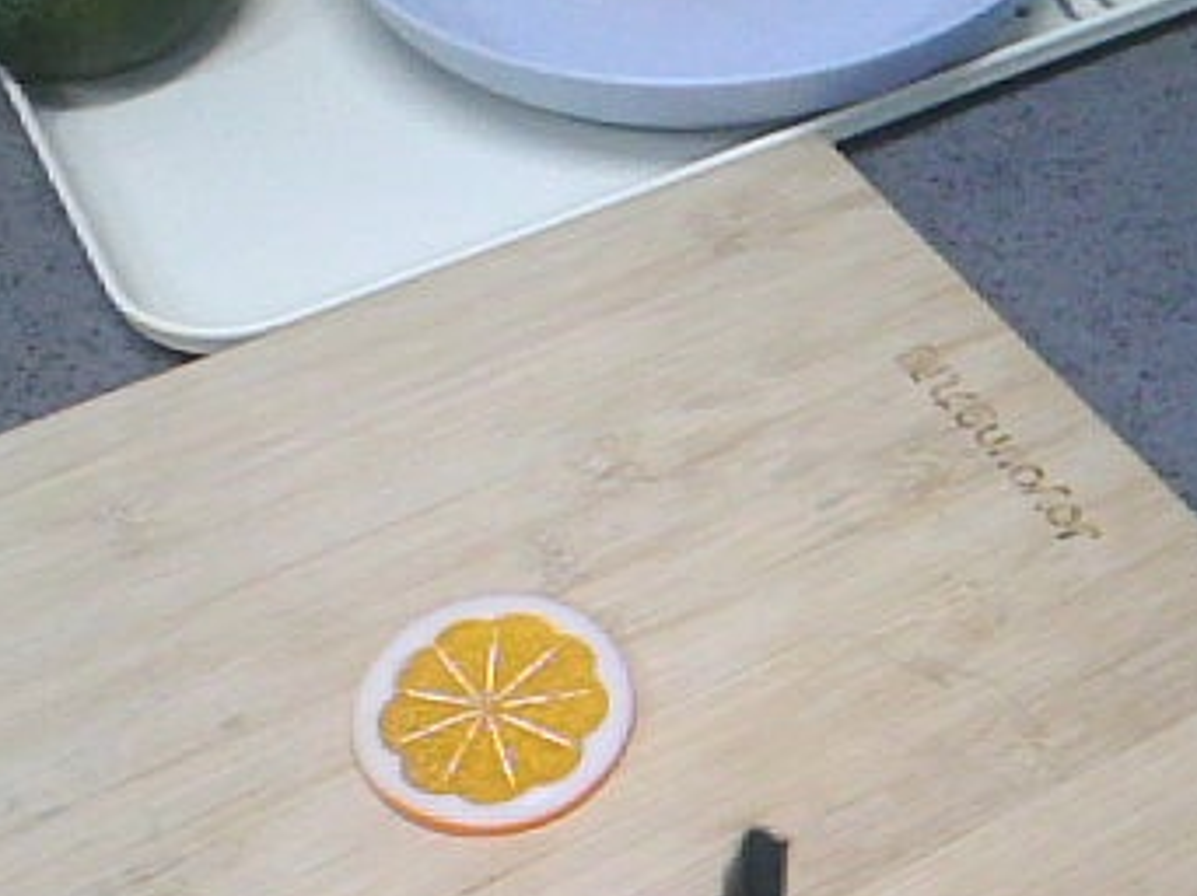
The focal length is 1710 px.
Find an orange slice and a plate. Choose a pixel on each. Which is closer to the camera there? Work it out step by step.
Orange slice: at (498, 701), depth ≈ 35.1 cm
Plate: at (579, 29), depth ≈ 50.9 cm
Depths: 35.1 < 50.9
Closer: orange slice
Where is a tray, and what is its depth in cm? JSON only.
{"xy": [250, 187], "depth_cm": 47.4}
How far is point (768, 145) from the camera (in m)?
0.454
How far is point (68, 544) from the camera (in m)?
0.382
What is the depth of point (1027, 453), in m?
0.390
